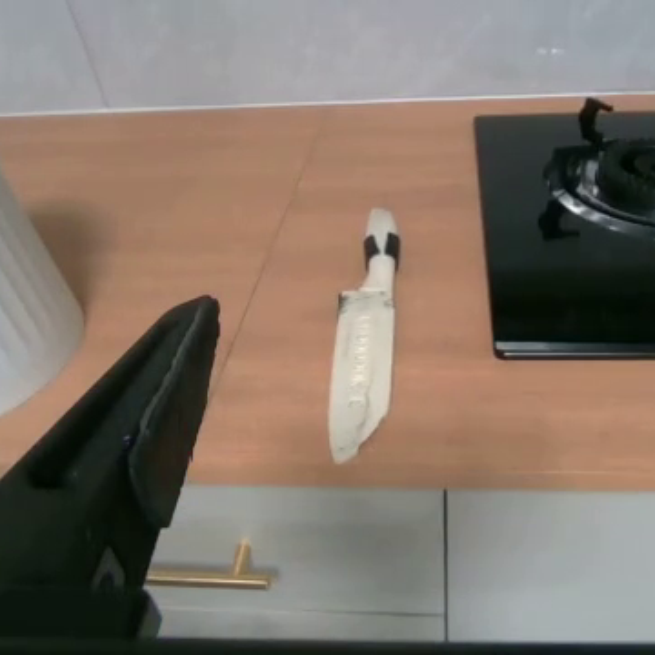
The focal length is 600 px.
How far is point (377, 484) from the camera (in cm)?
36.4
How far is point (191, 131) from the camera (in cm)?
74.5
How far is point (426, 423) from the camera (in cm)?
38.0
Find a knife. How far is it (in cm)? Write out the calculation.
Position in the image: (366, 346)
Opposite edges: (335, 333), (393, 338)
Apparent size = √((393 - 335)² + (338 - 333)²) = 58 px
Actual size ≈ 4.3 cm
Distance from the camera = focal length · actual size / apparent size = 600 · 4.3 / 58 = 44.5 cm
